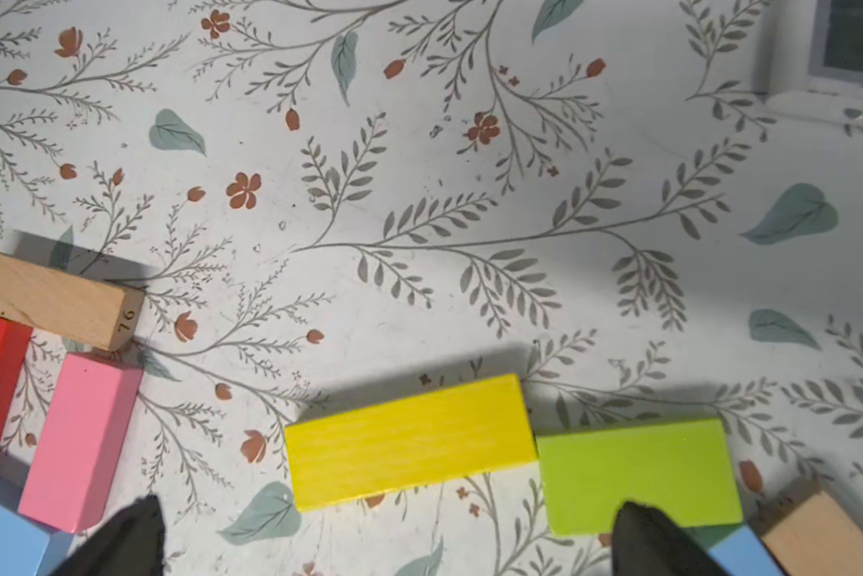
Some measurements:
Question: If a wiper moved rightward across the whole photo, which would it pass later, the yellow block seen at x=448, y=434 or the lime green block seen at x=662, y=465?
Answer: The lime green block.

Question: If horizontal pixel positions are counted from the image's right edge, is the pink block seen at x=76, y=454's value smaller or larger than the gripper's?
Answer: Larger.

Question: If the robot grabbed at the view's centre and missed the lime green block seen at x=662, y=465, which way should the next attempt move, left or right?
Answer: Right.

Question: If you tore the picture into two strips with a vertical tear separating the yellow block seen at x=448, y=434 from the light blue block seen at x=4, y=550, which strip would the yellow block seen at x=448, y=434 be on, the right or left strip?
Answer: Right.

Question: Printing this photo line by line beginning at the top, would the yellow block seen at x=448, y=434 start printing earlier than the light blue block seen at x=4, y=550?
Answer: Yes.

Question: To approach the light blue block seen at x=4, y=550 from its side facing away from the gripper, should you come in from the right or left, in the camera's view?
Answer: Left.

